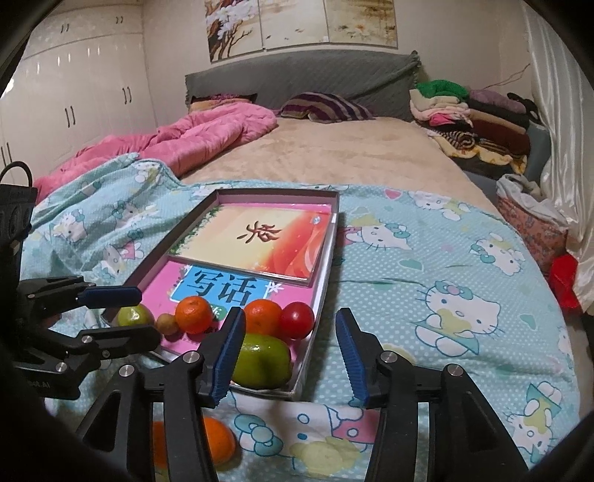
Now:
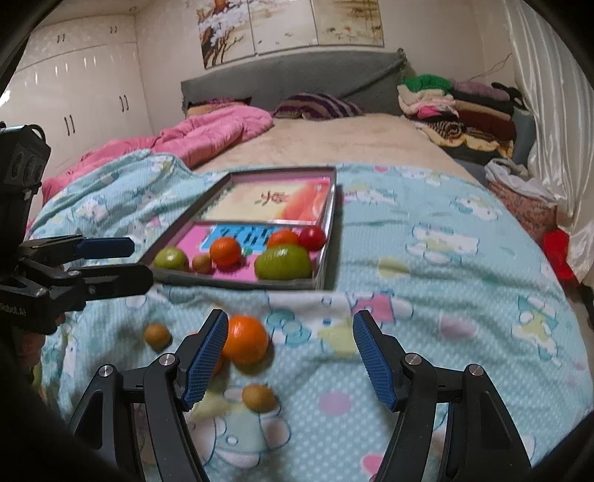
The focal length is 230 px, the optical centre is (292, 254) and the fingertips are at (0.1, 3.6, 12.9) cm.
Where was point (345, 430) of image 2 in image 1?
out of view
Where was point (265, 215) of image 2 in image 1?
[248, 259]
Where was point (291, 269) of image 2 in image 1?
[265, 376]
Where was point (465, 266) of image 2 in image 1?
[481, 357]
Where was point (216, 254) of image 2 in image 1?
[182, 323]
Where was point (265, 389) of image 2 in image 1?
out of view
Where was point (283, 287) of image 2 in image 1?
[253, 392]
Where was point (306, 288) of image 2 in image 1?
[281, 398]
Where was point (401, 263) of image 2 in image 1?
[407, 353]
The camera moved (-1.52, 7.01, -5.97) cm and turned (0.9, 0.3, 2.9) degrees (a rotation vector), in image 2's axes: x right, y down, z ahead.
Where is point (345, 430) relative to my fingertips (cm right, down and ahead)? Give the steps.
In image 1: out of view, so can't triangulate
Depth ≈ 11.6 cm
Right of the camera ≈ 3.5 cm
Down from the camera ≈ 11.7 cm
Offset = (right, down, depth) − fingertips = (3.5, 11.7, 11.6) − (0.1, 3.6, 12.9) = (3.4, 8.1, -1.3) cm
Would closing now pinch that exact spot? no
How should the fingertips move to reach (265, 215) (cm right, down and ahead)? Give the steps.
In image 1: (248, 259)
Lens distortion: small
With the camera's turn undone = (248, 259) rotated by (-0.9, -0.3, -2.9) degrees = (247, 265)
Disparity in y = 265 − 215 = 50 px
Pixels from centre = 265 − 254 = 11 px
Depth = (focal length × move down − pixels from centre × move ahead) ÷ disparity = (230 × 7.01 − 11 × (-5.97)) ÷ 50 = (1612.3 − (-65.67)) ÷ 50 = 1677.97 ÷ 50 = 33.6 cm
Right of the camera = (x − centre x) × depth ÷ focal length = (265 − 292) × 33.6 ÷ 230 = -3.9 cm
Down from the camera = (y − centre y) × depth ÷ focal length = (215 − 254) × 33.6 ÷ 230 = -5.7 cm
Offset = (right, down, depth) − fingertips = (-3.9, -5.7, 33.6) − (0.1, 3.6, 12.9) = (-4.0, -9.3, 20.7) cm
Would closing now pinch that exact spot? no
